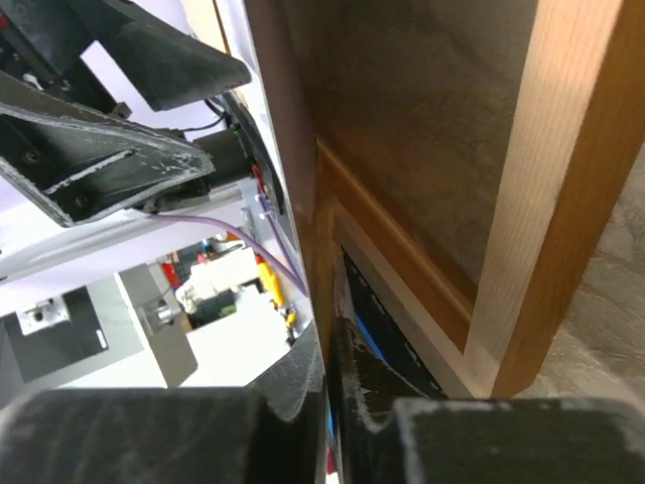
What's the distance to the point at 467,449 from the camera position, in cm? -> Somewhere near 3.0 centimetres.
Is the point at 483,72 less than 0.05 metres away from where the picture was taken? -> nope
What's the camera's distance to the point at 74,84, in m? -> Looks like 0.259 metres.
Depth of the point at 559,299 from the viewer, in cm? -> Depth: 11.5 centimetres.
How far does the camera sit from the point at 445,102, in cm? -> 13.8 centimetres.
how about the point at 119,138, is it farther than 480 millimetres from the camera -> nope
